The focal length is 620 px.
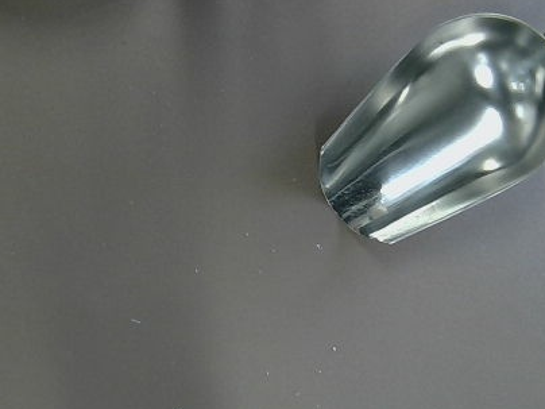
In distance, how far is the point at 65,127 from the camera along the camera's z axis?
1.268 feet

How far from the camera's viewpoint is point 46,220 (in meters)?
0.383

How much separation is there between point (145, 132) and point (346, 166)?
0.124 meters

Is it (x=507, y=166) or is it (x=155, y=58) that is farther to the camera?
(x=155, y=58)

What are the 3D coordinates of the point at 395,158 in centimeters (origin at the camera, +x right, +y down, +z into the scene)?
(7.2, -2.7, 36.3)

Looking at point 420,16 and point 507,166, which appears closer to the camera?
point 507,166

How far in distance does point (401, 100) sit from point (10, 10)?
0.795ft

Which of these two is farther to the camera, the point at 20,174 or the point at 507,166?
the point at 20,174

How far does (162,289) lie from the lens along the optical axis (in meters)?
0.380

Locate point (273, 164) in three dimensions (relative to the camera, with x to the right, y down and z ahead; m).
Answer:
(0.001, -0.025, 0.384)

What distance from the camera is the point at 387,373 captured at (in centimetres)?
37.5

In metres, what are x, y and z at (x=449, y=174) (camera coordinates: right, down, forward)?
(0.104, -0.017, 0.362)

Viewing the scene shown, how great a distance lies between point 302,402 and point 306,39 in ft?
0.730

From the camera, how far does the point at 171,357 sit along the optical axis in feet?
1.238

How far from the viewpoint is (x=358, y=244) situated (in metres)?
0.380

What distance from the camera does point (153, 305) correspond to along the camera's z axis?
1.245 ft

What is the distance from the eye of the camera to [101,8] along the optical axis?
15.39 inches

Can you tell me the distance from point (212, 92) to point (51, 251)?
5.38 inches

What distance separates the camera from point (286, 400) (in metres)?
0.375

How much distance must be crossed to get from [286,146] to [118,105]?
0.105 metres
